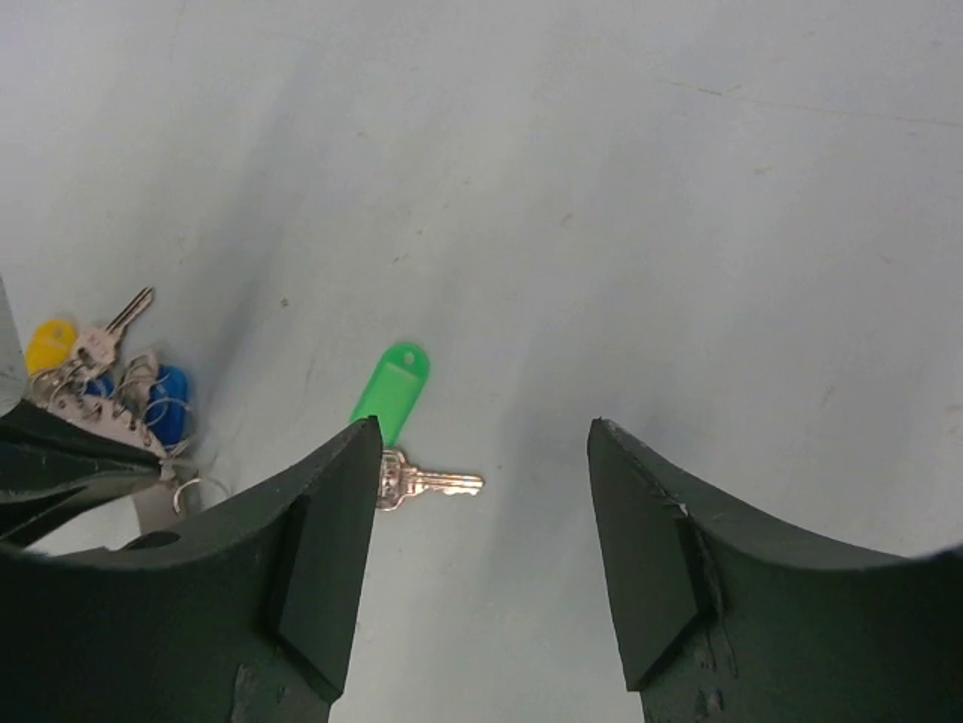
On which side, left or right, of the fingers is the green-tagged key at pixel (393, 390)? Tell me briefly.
Going by the photo, left.

